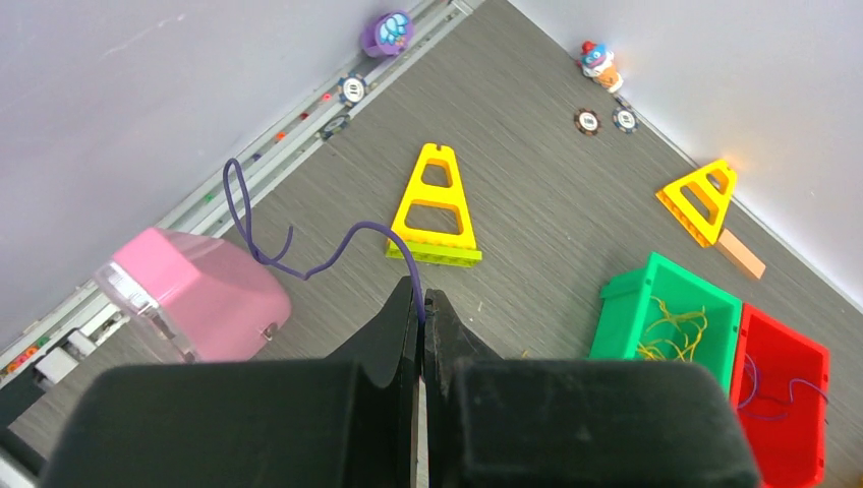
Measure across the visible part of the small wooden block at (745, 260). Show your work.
Physical size ≈ 7.5 cm
Opposite edges: (719, 236), (761, 275)
Apparent size = √((761 − 719)² + (275 − 236)²) = 57 px
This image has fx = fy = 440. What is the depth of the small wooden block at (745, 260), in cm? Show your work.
Depth = focal length × physical size ÷ apparent size = 440 × 7.5 ÷ 57 = 57.9 cm
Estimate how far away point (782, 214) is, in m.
0.61
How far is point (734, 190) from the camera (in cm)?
62.6
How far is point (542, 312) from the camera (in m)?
0.49
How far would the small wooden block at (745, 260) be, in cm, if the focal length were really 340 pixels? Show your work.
Depth = focal length × physical size ÷ apparent size = 340 × 7.5 ÷ 57 = 44.7 cm
